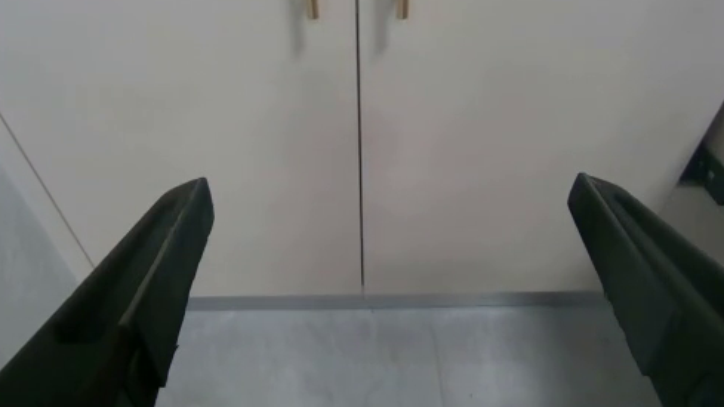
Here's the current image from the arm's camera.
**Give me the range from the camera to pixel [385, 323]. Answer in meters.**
Its depth is about 0.824 m.

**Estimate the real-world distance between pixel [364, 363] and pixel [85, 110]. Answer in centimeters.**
They're about 53.9 cm apart.

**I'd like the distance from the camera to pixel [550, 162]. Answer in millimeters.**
Approximately 575 mm.

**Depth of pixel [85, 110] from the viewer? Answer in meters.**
I'd say 0.520 m.

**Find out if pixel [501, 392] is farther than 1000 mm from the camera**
no

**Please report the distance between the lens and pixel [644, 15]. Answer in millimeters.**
Its depth is about 455 mm.

